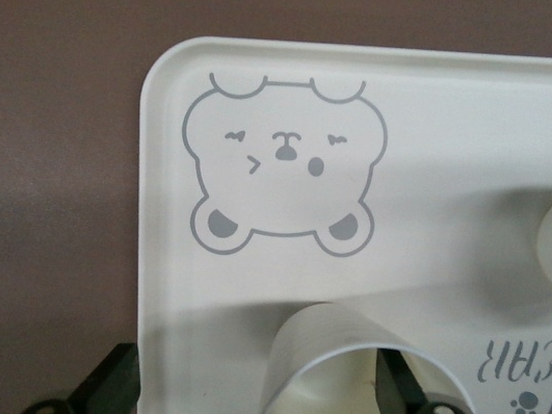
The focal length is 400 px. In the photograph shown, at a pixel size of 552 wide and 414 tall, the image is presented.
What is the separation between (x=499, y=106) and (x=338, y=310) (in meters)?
0.136

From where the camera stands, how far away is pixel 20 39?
200mm

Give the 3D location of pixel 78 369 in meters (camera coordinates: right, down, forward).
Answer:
(-0.102, 0.084, 0.207)

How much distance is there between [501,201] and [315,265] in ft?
0.346

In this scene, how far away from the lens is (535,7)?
21.1 cm

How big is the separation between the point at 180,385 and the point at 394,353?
0.121m

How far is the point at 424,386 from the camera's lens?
0.175 meters

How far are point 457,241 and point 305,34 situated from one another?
134 millimetres

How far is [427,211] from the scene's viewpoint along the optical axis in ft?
0.690

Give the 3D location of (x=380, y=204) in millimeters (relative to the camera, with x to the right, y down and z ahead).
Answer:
(55, -1, 209)

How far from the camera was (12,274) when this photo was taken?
0.669 ft

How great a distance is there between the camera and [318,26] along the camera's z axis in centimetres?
20.6

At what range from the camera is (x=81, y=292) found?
8.11 inches

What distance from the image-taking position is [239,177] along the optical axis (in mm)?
205

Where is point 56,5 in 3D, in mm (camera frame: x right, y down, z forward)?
(-108, -99, 200)

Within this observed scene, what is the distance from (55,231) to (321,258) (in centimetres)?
13.6

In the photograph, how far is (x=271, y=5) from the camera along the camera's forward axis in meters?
0.205

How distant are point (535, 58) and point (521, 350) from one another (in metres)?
0.155
